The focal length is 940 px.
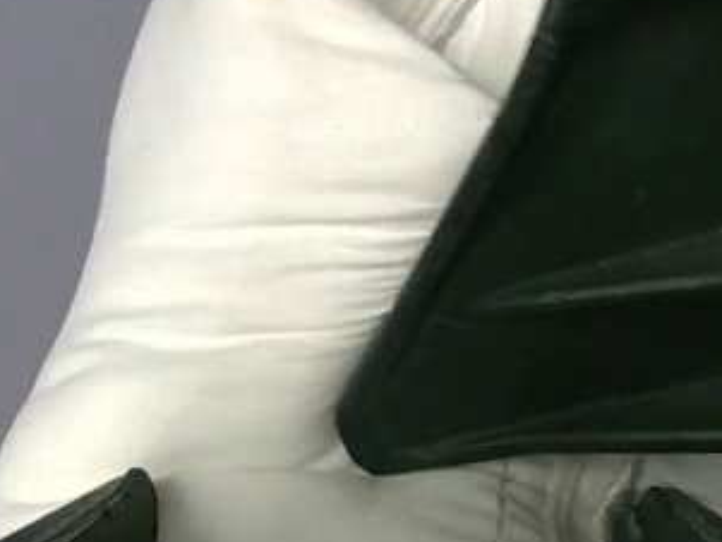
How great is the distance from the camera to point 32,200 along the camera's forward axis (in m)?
0.616

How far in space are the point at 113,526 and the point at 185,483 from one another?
0.045ft

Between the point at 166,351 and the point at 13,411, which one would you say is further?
the point at 13,411

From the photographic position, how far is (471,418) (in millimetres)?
139

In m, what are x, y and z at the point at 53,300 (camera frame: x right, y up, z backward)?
(-0.205, -0.022, -0.650)

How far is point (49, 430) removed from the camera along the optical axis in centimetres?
14.4

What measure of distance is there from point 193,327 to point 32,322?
0.532m

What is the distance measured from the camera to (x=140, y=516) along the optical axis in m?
0.139

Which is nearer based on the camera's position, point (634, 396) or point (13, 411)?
point (634, 396)

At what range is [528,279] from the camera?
0.128 meters

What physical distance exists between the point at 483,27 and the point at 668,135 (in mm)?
35

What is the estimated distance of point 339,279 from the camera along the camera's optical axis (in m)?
0.138

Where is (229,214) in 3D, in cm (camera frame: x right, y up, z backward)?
(-1.9, 0.8, -14.4)

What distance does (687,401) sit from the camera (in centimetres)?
12.7

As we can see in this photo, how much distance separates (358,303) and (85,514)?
4.8 centimetres

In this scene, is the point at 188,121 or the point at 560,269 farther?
the point at 188,121

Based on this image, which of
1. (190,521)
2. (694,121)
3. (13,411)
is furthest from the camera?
(13,411)

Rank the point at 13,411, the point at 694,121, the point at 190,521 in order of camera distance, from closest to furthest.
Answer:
the point at 694,121
the point at 190,521
the point at 13,411

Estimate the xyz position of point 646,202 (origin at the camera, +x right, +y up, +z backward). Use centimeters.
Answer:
(3.6, 0.9, -11.9)

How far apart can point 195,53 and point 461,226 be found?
55 millimetres

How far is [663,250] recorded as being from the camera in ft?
0.396

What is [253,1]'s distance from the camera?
14.6 centimetres
